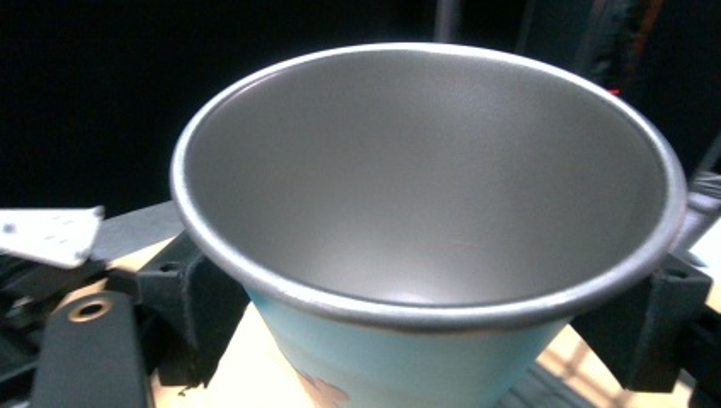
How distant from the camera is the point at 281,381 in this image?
0.973 feet

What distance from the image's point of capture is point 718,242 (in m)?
0.410

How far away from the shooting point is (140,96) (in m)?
0.636

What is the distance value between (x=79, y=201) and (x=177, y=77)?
281 mm

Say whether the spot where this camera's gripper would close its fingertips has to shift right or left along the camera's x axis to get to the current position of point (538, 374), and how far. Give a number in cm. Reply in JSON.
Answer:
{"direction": "right", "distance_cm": 12.4}

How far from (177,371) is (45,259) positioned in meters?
0.220

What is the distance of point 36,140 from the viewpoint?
1.898 feet

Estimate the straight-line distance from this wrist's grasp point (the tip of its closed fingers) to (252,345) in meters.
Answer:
0.261

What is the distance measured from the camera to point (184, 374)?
0.071m

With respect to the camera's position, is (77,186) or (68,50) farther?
(77,186)

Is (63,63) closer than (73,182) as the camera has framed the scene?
Yes

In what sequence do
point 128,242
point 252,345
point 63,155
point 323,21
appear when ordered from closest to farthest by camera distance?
point 252,345
point 128,242
point 63,155
point 323,21

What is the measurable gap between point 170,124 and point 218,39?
17.9cm

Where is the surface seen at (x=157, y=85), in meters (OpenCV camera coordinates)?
(-0.355, -0.207, 0.644)

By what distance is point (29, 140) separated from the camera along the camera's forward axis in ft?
1.880

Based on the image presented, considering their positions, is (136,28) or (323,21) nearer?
(136,28)

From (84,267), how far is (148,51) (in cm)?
47.2

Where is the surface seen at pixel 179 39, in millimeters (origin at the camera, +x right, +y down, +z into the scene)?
(-311, -282, 633)

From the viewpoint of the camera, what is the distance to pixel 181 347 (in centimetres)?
6.9

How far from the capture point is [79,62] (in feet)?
1.861

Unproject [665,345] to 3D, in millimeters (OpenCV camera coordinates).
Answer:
(57, 26, 68)

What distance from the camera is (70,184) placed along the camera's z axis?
0.631m

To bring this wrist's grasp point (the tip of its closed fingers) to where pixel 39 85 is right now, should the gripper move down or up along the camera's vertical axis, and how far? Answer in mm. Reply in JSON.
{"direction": "up", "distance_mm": 184}

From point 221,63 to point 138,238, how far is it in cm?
35.8

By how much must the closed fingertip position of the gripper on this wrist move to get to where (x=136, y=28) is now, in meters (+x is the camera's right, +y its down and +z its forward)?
(-0.368, -0.290, 0.479)

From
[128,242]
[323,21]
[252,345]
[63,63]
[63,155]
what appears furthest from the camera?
[323,21]
